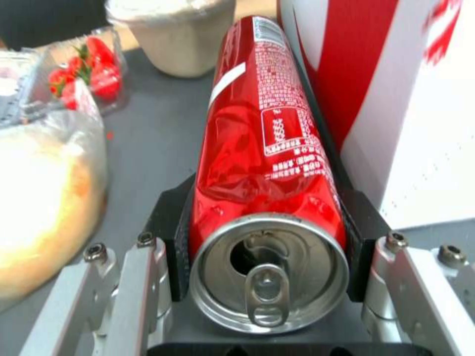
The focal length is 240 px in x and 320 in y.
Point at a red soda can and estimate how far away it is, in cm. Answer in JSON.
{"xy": [267, 240], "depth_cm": 8.3}
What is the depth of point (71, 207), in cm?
13.7
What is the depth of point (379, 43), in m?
0.097
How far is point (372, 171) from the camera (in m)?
0.115
